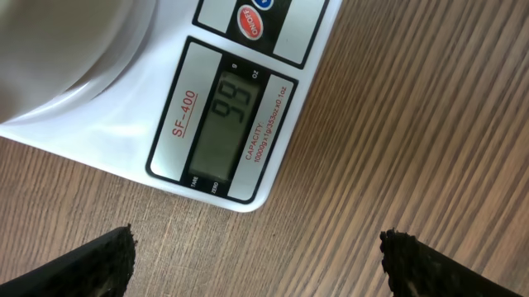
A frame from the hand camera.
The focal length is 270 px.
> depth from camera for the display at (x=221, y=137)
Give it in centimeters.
13.1cm.
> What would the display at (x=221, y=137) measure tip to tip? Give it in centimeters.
5.1cm.
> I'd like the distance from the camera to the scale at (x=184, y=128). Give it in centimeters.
12.7cm.
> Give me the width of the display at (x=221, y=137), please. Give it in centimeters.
2.0cm.
